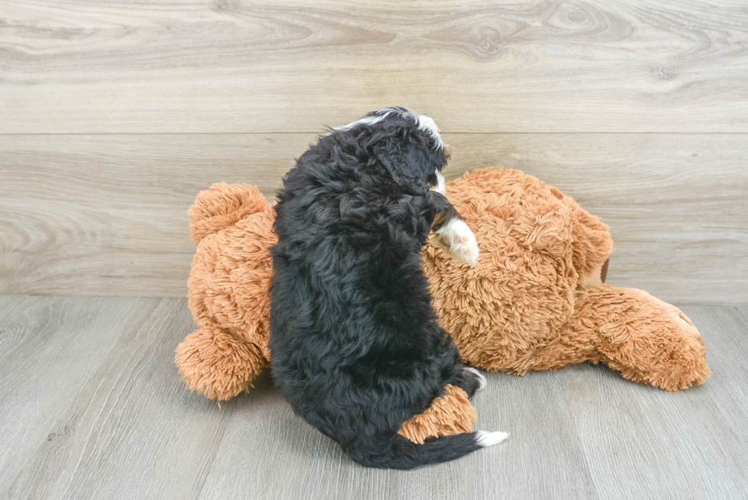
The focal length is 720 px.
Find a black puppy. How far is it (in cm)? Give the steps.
Position in the image: (367, 290)
Endpoints: (361, 119), (373, 464)
Apparent span = √((373 − 361)² + (464 − 119)²) = 345 px
Real span ≈ 31.9 cm
Depth = focal length × real span ÷ apparent span = 720 × 31.9 ÷ 345 = 66.6 cm
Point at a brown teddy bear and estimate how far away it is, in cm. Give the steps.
Position in the image: (474, 304)
Endpoints: (191, 285), (695, 327)
Apparent span = √((695 − 191)² + (327 − 285)²) = 506 px
Real span ≈ 54.4 cm
Depth = focal length × real span ÷ apparent span = 720 × 54.4 ÷ 506 = 77.4 cm
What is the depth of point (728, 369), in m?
0.824
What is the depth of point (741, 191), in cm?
88.2
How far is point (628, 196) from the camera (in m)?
0.889
